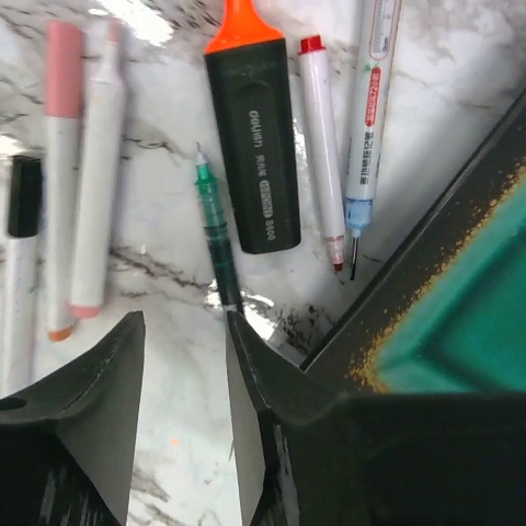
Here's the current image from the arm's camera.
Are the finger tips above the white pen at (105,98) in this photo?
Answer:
No
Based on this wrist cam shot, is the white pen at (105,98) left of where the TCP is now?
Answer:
Yes
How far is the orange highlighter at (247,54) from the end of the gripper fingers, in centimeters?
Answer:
9.0
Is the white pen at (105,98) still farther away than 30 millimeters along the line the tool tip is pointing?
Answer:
Yes
